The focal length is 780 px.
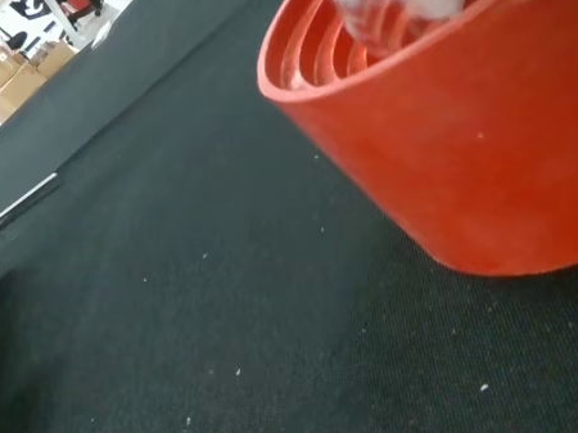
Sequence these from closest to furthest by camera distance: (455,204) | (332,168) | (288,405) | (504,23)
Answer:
(504,23), (455,204), (288,405), (332,168)

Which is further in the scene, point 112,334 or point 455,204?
point 112,334

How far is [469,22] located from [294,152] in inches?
5.70

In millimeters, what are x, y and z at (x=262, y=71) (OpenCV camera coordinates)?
(-5, -30, 159)

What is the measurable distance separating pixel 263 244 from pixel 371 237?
0.04m

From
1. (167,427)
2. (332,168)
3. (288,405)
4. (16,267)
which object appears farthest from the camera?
(16,267)

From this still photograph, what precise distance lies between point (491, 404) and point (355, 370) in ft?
0.12

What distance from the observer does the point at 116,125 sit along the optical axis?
1.475 ft

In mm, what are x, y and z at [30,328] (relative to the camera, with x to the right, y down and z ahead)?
(-104, 45, 319)

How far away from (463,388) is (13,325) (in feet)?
0.81

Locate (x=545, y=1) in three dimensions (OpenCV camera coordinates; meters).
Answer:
(0.035, -0.029, 0.106)

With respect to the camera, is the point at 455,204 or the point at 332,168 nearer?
the point at 455,204

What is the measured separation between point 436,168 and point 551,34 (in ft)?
0.10

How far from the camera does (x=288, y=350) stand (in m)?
0.18

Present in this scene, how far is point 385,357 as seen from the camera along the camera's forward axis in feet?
0.51

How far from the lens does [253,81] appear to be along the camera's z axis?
326mm

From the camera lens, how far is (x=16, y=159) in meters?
0.61

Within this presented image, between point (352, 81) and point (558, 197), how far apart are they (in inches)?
1.50

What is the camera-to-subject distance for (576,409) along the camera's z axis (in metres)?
0.12

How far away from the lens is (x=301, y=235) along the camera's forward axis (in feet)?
0.69

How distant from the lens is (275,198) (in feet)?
0.78

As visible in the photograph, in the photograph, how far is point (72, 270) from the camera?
13.02 inches
